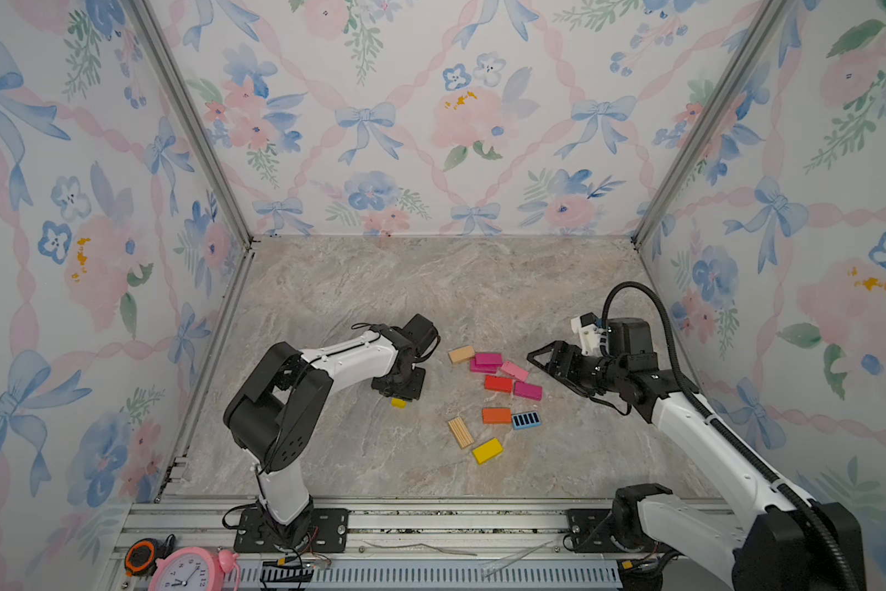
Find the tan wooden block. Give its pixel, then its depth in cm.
(459, 354), 98.6 cm
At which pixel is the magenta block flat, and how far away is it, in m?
(522, 388), 0.935 m
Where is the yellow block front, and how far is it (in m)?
(493, 448), 0.852 m
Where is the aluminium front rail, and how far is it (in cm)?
(521, 536), 76.8 cm
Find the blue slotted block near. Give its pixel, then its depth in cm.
(530, 419), 88.3 cm
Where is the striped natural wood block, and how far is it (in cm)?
(462, 434), 86.1 cm
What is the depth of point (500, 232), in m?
1.270
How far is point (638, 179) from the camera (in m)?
1.117
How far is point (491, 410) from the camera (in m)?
0.911
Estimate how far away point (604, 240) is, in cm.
124.0
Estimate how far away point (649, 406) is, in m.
0.589
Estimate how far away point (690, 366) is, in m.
1.030
